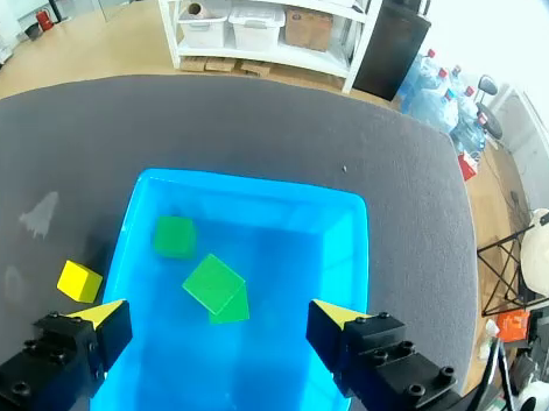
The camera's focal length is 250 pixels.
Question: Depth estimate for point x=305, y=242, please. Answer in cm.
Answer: 22.3 cm

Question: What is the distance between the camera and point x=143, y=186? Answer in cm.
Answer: 15.7 cm

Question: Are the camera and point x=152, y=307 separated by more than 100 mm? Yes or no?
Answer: Yes

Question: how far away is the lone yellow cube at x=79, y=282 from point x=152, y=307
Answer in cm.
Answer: 7.1 cm

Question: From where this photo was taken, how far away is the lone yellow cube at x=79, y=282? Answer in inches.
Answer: 6.2 in

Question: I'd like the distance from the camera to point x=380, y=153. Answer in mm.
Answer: 288 mm

